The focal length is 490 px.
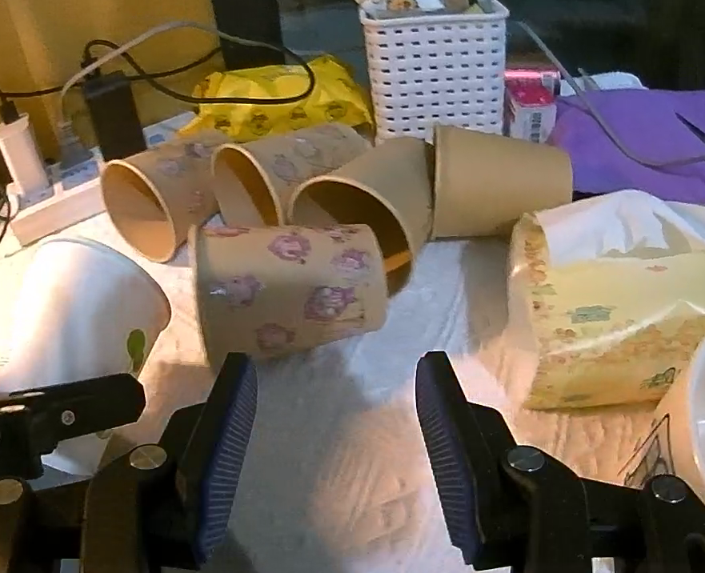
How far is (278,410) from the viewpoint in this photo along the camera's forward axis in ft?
0.73

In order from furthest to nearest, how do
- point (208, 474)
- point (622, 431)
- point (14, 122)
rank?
point (14, 122) → point (622, 431) → point (208, 474)

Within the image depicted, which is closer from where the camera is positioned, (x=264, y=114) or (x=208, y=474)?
(x=208, y=474)

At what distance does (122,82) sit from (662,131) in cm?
40.6

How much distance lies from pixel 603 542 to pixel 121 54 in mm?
388

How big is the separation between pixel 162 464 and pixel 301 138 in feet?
0.77

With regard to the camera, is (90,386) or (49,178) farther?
(49,178)

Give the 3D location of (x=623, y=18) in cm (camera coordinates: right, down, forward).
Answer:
(46.9, -43.9, 65.4)

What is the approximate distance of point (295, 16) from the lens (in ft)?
1.37

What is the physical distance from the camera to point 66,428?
0.14 metres

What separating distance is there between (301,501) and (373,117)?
266 millimetres

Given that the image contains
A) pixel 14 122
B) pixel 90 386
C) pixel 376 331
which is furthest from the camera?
pixel 14 122

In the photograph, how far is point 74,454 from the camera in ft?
0.51

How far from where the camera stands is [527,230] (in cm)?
22.0

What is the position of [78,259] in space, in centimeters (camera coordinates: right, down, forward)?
(-10.4, -0.8, 16.7)

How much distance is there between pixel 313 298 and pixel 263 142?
10.9 centimetres

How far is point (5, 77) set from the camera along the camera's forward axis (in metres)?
0.31

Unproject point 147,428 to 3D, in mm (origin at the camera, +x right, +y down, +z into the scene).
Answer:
(-97, 70, 217)

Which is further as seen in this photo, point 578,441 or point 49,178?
point 49,178

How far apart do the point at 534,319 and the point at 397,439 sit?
77 millimetres

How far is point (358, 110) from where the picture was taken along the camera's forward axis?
344 mm

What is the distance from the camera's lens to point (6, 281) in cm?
29.9

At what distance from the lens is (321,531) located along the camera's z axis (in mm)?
179
